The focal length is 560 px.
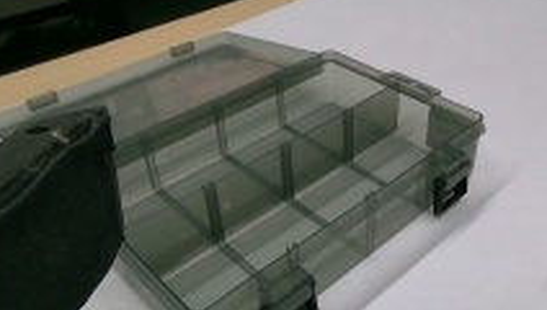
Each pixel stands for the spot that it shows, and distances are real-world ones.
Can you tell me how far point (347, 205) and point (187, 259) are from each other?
91 mm

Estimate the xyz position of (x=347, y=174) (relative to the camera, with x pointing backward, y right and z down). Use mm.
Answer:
(-340, 46, 12)

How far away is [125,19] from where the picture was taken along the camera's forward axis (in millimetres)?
1105

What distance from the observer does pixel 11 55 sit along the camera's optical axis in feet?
6.449

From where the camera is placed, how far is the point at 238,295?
225 millimetres

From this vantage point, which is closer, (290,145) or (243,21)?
(290,145)

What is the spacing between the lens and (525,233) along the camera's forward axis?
0.942 ft

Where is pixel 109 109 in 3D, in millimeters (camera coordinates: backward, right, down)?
(-417, -114, -33)

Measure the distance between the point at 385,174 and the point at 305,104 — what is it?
0.291 ft

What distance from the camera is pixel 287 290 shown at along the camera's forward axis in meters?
0.237

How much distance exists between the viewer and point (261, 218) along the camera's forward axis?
1.034 ft

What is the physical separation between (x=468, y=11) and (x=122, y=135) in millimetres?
351

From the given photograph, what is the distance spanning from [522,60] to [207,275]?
12.50 inches

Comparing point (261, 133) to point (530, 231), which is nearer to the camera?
point (530, 231)

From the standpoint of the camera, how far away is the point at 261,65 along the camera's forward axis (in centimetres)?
44.7

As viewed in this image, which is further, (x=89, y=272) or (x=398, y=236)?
(x=398, y=236)

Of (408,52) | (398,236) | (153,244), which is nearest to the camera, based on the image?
(153,244)

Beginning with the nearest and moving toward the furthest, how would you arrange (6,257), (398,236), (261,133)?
1. (6,257)
2. (398,236)
3. (261,133)

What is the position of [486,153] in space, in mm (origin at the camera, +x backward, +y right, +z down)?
(-346, 137, -1)

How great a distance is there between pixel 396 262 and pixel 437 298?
0.029m

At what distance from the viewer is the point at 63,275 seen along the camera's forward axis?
0.077 m

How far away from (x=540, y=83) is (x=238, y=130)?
23.6 cm

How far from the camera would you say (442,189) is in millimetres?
290
